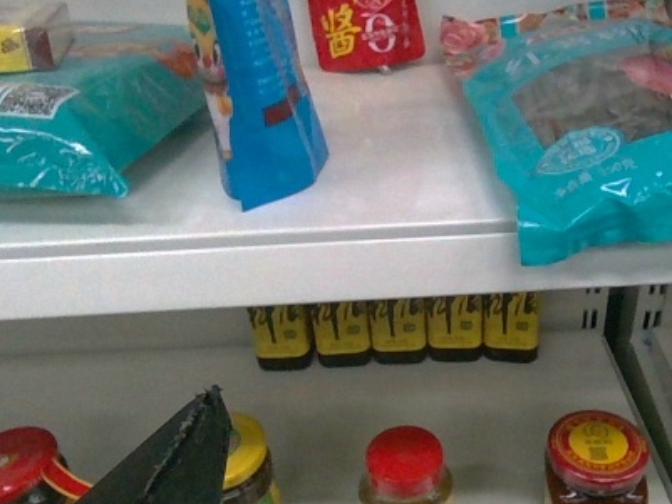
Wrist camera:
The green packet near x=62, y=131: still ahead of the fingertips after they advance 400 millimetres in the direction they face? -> No
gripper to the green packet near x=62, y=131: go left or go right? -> Easy: left.
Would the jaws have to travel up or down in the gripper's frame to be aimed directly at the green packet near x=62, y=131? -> Move the gripper down.
